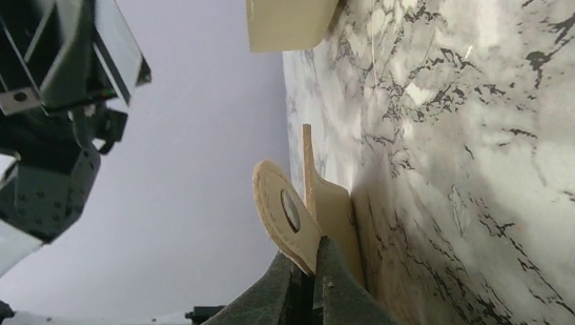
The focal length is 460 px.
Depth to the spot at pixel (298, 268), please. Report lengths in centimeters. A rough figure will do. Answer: Around 11 centimeters.
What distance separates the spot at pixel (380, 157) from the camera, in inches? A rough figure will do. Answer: Around 7 inches.
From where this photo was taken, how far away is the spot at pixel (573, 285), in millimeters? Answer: Around 62 millimeters.
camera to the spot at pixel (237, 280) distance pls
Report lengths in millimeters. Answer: Around 847 millimeters.
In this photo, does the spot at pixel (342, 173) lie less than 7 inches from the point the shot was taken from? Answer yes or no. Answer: No.
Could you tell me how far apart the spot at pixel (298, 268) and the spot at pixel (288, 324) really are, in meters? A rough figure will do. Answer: Around 0.03 meters.
